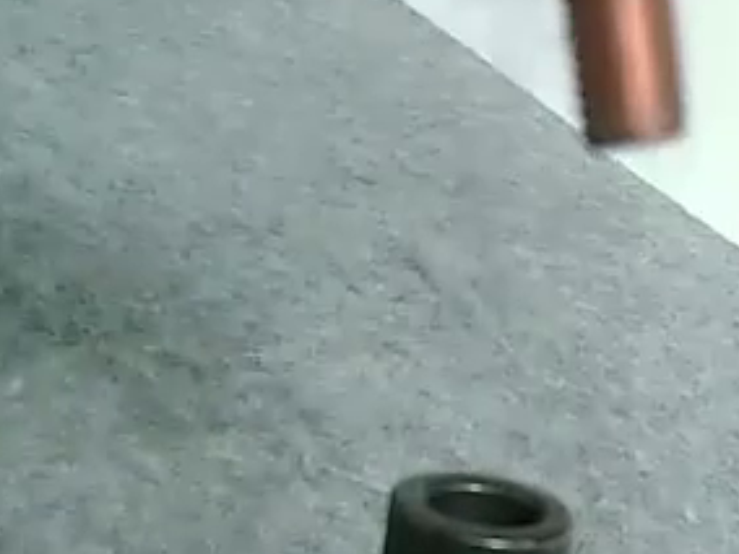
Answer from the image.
Is it more than 20 centimeters from the camera to point column 157, row 204? Yes or no?
Yes.
Judging by depth only, is point column 9, row 547 nearer to the viewer than point column 389, row 316? Yes or no?
Yes.
How far is point column 706, row 300 from me, looking through this camera? No need to be exact.
43 centimeters.
What's the z-distance of point column 84, row 110 from the camera? No need to be exact.
39 centimeters.
Camera-to-point column 175, row 448 range? No need to be exact.
27 centimeters.
Less than 20 centimeters between the lens and point column 396, row 71? Yes or no?
No.
